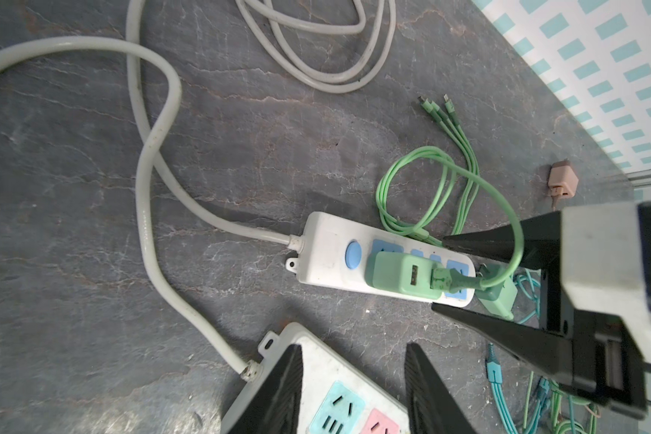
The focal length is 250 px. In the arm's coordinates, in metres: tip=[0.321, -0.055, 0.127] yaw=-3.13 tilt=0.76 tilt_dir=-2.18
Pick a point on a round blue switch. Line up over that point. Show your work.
Round blue switch: pixel (353, 254)
Going straight down, the gripper lands at: (275, 304)
Gap right in the image ≈ 0.051 m
Gap up in the image ≈ 0.036 m
Image right, in the arm's axes = (cos(yaw), sin(yaw)) = (cos(-3.13), sin(-3.13)) = (-1.000, -0.012)
Image up, in the arm's axes = (-sin(yaw), cos(yaw)) = (0.012, -1.000)
Move = gap right * image right + gap up * image up = 0.051 * (-1.000, -0.012) + 0.036 * (0.012, -1.000) = (-0.051, -0.037) m
Target = tip + move = (0.321, -0.055) + (-0.051, -0.037) = (0.270, -0.092) m
Distance to move = sqrt((-0.051)^2 + (-0.037)^2) = 0.063 m
Lined up to begin with (within 0.02 m)? 0.063 >= 0.02, so no
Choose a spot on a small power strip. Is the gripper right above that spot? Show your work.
Small power strip: pixel (350, 414)
Going straight down, the gripper lands at: (275, 304)
Gap right in the image ≈ 0.051 m
Gap up in the image ≈ -0.074 m
Image right, in the arm's axes = (cos(yaw), sin(yaw)) = (cos(-3.13), sin(-3.13)) = (-1.000, -0.012)
Image up, in the arm's axes = (-sin(yaw), cos(yaw)) = (0.012, -1.000)
Move = gap right * image right + gap up * image up = 0.051 * (-1.000, -0.012) + (-0.074) * (0.012, -1.000) = (-0.052, 0.073) m
Target = tip + move = (0.321, -0.055) + (-0.052, 0.073) = (0.269, 0.018) m
Distance to move = sqrt((-0.052)^2 + 0.073^2) = 0.090 m
Lined up (within 0.02 m)? 0.090 >= 0.02, so no
